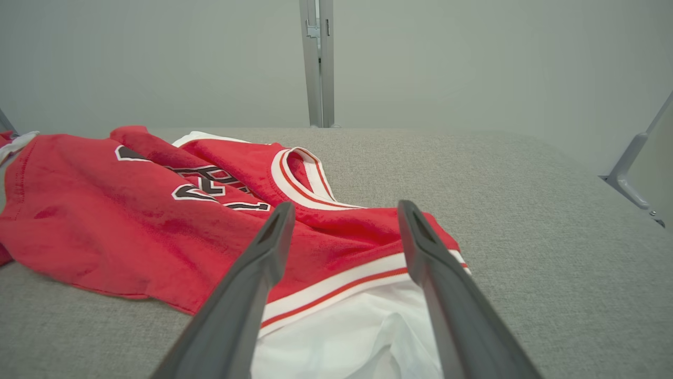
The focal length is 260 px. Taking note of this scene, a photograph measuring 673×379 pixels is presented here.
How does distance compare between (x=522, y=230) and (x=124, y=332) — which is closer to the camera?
(x=124, y=332)

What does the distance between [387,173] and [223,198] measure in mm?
181

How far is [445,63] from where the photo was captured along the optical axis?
0.663 metres

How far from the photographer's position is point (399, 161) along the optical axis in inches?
13.14

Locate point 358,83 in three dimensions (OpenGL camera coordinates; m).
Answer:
(0.063, 0.285, -0.700)

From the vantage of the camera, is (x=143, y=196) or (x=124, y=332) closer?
(x=124, y=332)

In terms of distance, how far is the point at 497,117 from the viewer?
29.19 inches

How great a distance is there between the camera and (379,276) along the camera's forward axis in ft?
0.541

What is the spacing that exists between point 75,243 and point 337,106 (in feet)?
2.119

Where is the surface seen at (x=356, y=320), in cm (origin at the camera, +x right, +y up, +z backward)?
(1.3, -8.0, -15.5)

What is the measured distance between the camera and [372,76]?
0.687 m

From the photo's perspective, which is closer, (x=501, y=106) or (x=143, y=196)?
(x=143, y=196)

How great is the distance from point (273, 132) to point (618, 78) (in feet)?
3.054

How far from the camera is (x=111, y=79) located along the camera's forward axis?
2.267ft

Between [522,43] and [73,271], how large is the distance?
90.6cm

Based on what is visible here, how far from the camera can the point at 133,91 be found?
71.0 cm

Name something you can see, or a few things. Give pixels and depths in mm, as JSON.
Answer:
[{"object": "metal post", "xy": [313, 63], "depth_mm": 669}]

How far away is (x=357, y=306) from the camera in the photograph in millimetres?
160
